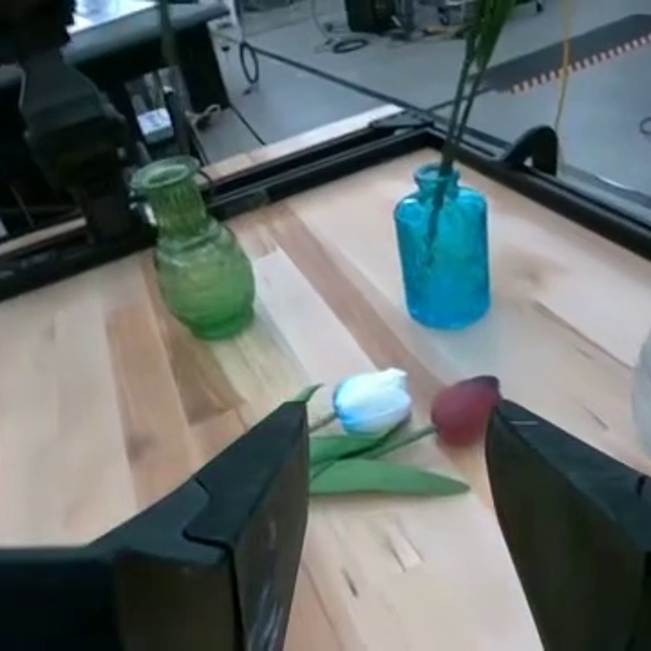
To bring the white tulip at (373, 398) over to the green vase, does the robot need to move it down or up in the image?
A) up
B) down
A
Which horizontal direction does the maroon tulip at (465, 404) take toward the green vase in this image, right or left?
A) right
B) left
B
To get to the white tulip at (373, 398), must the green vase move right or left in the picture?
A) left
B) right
B
